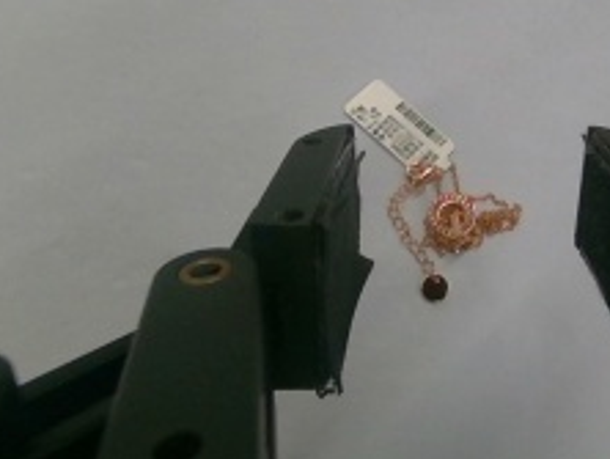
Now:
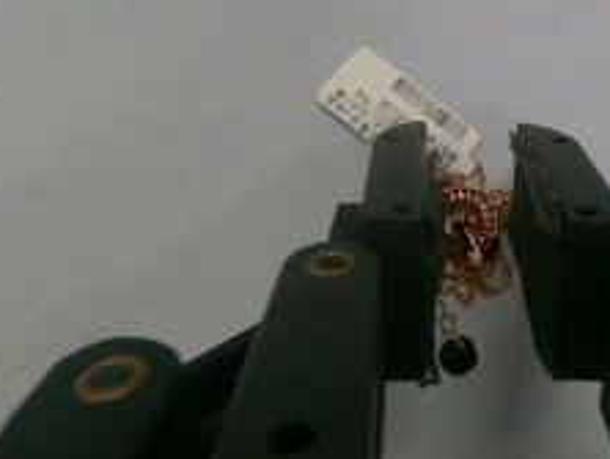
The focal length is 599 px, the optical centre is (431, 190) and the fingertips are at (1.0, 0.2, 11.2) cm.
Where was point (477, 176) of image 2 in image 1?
[453, 172]
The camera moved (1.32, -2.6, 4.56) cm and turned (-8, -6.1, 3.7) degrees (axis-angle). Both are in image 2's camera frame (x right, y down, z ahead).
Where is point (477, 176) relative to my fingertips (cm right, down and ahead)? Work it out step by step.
Same point in image 1: (453, 172)
Lens distortion: small
Corrected for the turn = (453, 172) rotated by (8, 6.1, -3.7) degrees = (514, 83)
Shift in y = 83 - 176 = -93 px
Pixels from centre = 83 - 190 = -107 px
Depth = (focal length * move down - pixels from centre * move ahead) / shift = (599 * (-2.6) - (-107) * 4.56) / (-93) = (-1557.4 - (-487.92)) / (-93) = -1069.48 / (-93) = 11.5 cm
Right of the camera = (x - centre x) * depth / focal length = (477 - 431) * 11.5 / 599 = 0.9 cm
Down from the camera = (y - centre y) * depth / focal length = (176 - 190) * 11.5 / 599 = -0.3 cm
Offset = (right, down, depth) - fingertips = (0.9, -0.3, 11.5) - (1.0, 0.2, 11.2) = (-0.1, -0.5, 0.3) cm
Would closing now pinch that exact spot? yes
